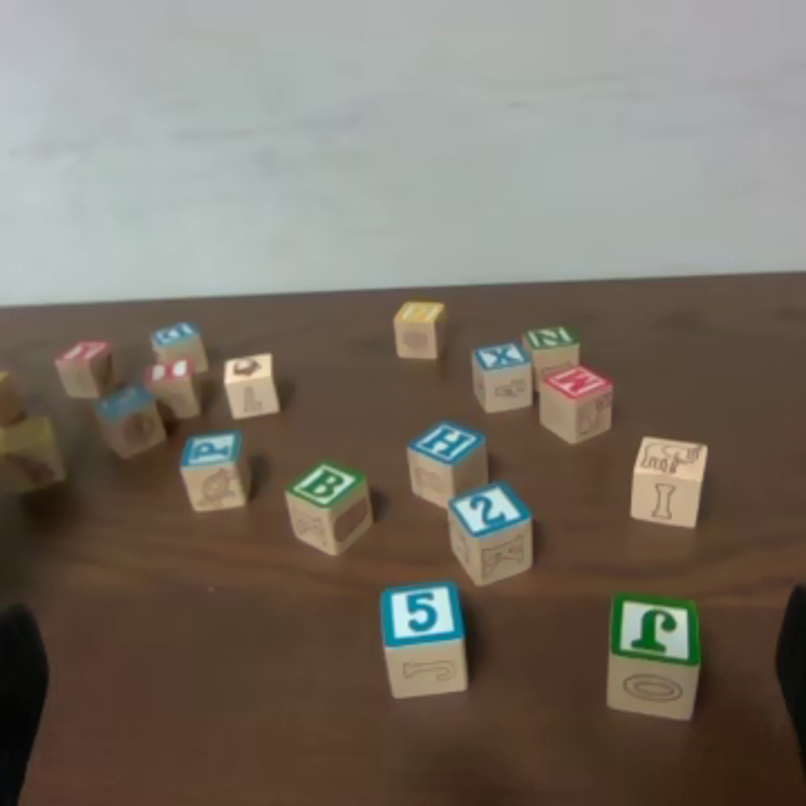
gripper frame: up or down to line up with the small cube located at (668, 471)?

Go down.

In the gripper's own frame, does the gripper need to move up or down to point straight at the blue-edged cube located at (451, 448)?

Move down.

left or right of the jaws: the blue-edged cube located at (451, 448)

Right for the blue-edged cube located at (451, 448).

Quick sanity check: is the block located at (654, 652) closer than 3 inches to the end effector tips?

nope

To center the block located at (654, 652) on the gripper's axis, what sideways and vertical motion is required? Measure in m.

The gripper should go 0.089 meters to the right and 0.113 meters down.

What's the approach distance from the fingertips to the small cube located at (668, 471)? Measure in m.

The small cube located at (668, 471): 0.217 meters.

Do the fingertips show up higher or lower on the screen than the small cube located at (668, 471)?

In the image, the fingertips appear lower than the small cube located at (668, 471).

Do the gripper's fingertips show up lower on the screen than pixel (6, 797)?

Nope.

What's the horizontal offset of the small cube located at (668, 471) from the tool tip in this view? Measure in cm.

From here, 12.3 centimeters to the right.

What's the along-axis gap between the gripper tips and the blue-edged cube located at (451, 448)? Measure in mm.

249 millimeters or so.

